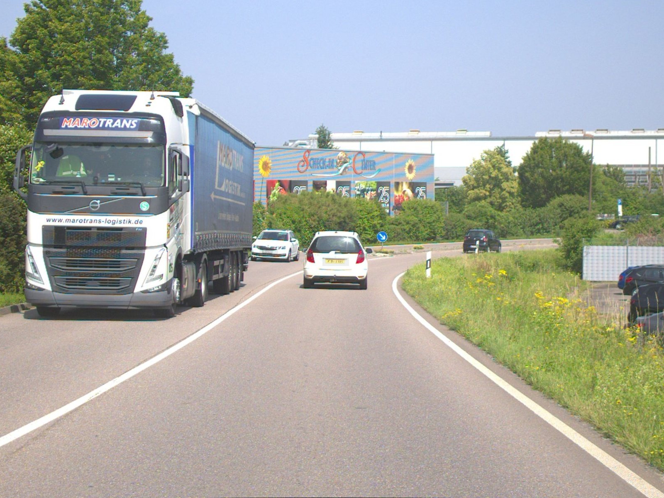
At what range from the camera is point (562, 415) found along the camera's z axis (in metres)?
11.9

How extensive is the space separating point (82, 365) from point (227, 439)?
20.0 ft

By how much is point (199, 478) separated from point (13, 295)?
18270mm

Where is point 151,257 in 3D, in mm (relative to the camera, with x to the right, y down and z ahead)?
(-3039, 136, 23961)

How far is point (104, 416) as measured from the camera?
1160 cm

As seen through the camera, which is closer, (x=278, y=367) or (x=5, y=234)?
(x=278, y=367)

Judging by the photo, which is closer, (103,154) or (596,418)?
(596,418)

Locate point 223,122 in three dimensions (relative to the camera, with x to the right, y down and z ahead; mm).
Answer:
(-2230, -2576, 29124)

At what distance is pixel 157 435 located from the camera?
10.5m

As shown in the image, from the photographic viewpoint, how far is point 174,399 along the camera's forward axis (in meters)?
12.9

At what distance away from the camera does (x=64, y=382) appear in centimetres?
1427

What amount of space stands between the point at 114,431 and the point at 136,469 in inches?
70.8

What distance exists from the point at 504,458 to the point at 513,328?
10.9 m

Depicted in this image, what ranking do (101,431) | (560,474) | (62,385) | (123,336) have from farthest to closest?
(123,336)
(62,385)
(101,431)
(560,474)

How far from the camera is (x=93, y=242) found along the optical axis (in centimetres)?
2404

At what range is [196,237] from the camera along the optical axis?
2523 cm

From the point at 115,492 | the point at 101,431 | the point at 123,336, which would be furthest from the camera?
the point at 123,336

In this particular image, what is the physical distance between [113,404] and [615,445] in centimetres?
454

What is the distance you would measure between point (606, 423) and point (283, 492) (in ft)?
11.9

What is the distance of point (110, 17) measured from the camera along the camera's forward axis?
46.2 meters

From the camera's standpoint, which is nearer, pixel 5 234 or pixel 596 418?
pixel 596 418

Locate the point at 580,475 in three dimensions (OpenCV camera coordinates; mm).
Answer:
(1565, 1414, 8966)

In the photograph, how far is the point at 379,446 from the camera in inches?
402
